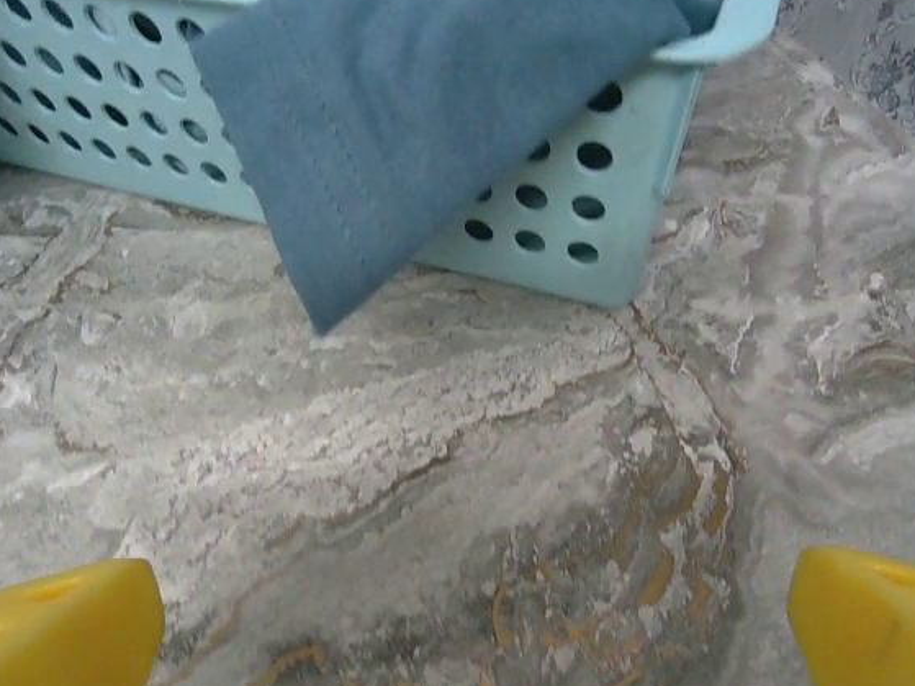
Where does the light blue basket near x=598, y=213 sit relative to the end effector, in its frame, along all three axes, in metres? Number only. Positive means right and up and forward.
0.033, 0.032, 0.093
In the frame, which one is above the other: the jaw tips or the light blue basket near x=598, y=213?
the light blue basket near x=598, y=213
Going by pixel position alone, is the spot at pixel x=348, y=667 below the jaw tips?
yes
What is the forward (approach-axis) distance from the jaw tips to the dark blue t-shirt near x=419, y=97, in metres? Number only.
0.053
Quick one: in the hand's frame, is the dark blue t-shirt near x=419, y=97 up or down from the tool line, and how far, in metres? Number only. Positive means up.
0.063
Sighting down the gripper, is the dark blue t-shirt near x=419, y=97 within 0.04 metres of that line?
no
